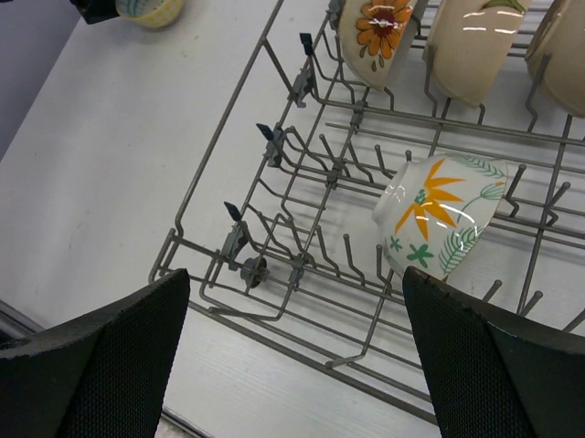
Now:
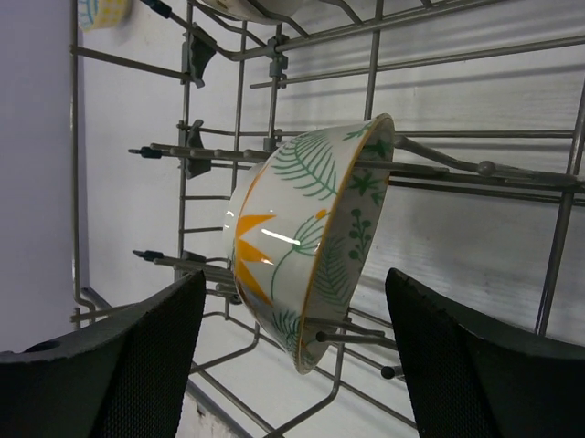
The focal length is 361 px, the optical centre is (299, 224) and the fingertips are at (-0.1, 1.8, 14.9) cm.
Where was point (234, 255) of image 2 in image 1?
[423, 198]
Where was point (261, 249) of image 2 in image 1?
[454, 194]
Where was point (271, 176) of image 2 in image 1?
[455, 163]
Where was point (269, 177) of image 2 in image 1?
[453, 163]
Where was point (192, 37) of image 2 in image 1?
[309, 73]
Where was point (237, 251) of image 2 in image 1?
[428, 195]
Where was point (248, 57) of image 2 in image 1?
[331, 105]
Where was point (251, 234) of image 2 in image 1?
[445, 187]
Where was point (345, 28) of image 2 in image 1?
[421, 117]
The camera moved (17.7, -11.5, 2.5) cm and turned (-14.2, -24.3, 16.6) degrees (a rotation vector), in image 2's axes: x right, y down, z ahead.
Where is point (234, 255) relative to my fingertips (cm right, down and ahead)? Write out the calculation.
In image 1: (423, 198)
Lens distortion: small
Without the rotation = (423, 198) rotated by (14.2, 24.3, -16.6) degrees = (621, 4)
Parallax in x = 621 − 234 = 387 px
Pixels from centre = 621 − 299 = 322 px
Depth = (focal length × move right − pixels from centre × move ahead) / parallax = (361 × 17.7 − 322 × 2.5) / 387 = (6389.7 − 805) / 387 = 5584.7 / 387 = 14.4 cm
Right of the camera = (x − centre x) × depth / focal length = (234 − 299) × 14.4 / 361 = -2.6 cm
Down from the camera = (y − centre y) × depth / focal length = (255 − 224) × 14.4 / 361 = 1.2 cm
From the fingertips = (right, down, depth) − fingertips = (-2.6, 1.2, 14.4) − (-0.1, 1.8, 14.9) = (-2.5, -0.6, -0.5) cm
If I closed now, would that point be between the fingertips? maybe
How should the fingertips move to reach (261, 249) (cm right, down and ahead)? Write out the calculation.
In image 1: (454, 194)
Lens distortion: small
Without the rotation = (454, 194) rotated by (14.2, 24.3, -16.6) degrees = (678, -24)
Parallax in x = 678 − 261 = 417 px
Pixels from centre = 678 − 299 = 379 px
Depth = (focal length × move right − pixels from centre × move ahead) / parallax = (361 × 17.7 − 379 × 2.5) / 417 = (6389.7 − 947.5) / 417 = 5442.2 / 417 = 13.1 cm
Right of the camera = (x − centre x) × depth / focal length = (261 − 299) × 13.1 / 361 = -1.4 cm
Down from the camera = (y − centre y) × depth / focal length = (249 − 224) × 13.1 / 361 = 0.9 cm
From the fingertips = (right, down, depth) − fingertips = (-1.4, 0.9, 13.1) − (-0.1, 1.8, 14.9) = (-1.3, -0.9, -1.8) cm
If I closed now, would that point be between the fingertips? no
